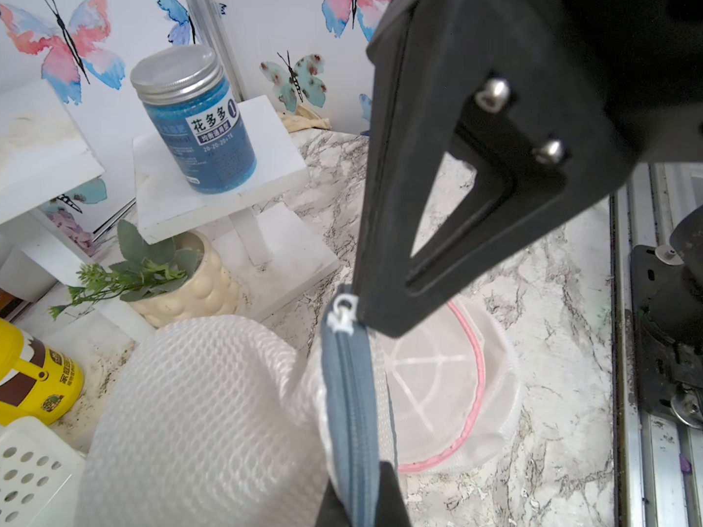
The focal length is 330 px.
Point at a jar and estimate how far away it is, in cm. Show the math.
Location: (178, 78)
Edges: (161, 137), (235, 100)
Span in pixels = √((235 − 161)² + (137 − 100)²) = 83 px
Physical span ≈ 6.0 cm
Depth = focal length × physical span / span in pixels = 330 × 6.0 / 83 = 23.9 cm
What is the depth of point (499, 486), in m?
0.286
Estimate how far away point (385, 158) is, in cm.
7.0
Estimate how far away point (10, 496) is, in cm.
28.5
